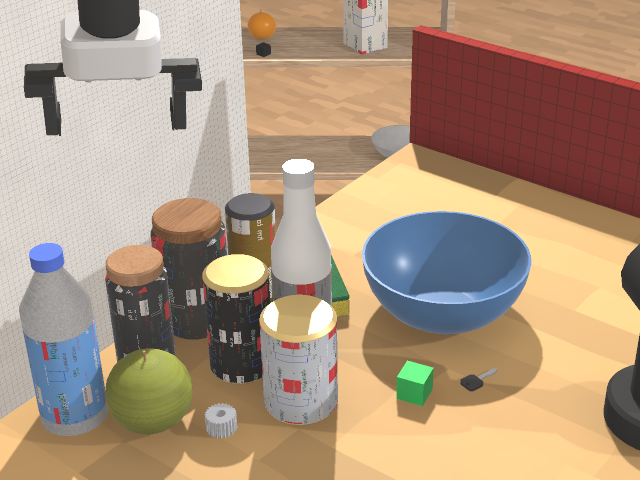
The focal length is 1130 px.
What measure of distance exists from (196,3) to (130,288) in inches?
26.08

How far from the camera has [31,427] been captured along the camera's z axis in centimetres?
111.0

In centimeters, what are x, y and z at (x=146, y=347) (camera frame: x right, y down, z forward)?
(-17.4, 10.8, 112.8)

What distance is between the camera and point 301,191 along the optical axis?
1069 mm

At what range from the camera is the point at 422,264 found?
1.30 metres

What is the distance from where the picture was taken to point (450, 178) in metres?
1.51

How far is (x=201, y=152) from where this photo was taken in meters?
1.75

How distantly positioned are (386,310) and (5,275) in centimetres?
55.0

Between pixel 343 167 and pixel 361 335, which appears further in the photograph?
pixel 343 167

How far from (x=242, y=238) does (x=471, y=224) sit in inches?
10.76

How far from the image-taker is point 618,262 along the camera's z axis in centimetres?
133.6

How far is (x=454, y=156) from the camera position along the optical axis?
5.191ft

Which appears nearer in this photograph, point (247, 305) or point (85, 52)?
point (85, 52)

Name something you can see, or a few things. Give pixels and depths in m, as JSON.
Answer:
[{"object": "jar", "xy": [139, 300], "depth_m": 1.097}, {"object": "bowl", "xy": [446, 270], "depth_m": 1.301}]

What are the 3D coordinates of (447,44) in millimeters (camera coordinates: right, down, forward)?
(170, -261, 1505)

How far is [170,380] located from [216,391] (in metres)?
0.10

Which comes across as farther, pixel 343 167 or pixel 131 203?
pixel 343 167

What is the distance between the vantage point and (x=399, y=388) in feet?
3.70
